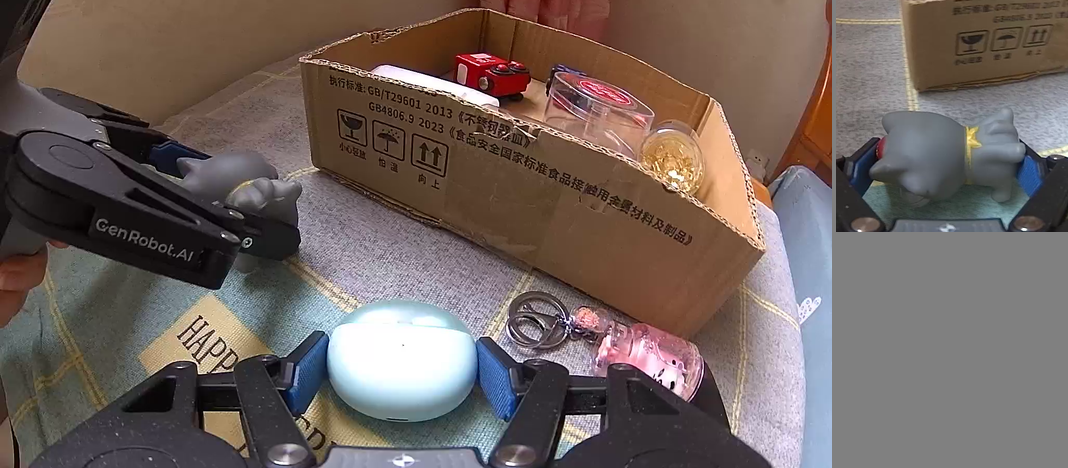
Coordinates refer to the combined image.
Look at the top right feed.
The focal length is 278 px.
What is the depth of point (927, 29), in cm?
15.9
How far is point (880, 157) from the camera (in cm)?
12.5
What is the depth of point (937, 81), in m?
0.20
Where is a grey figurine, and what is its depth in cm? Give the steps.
Pixel: (946, 155)
Endpoints: (879, 159), (1024, 156)
Apparent size = √((1024 − 879)² + (159 − 156)²) = 145 px
Actual size ≈ 6.5 cm
Distance from the camera = focal length × actual size ÷ apparent size = 278 × 6.5 ÷ 145 = 12.5 cm
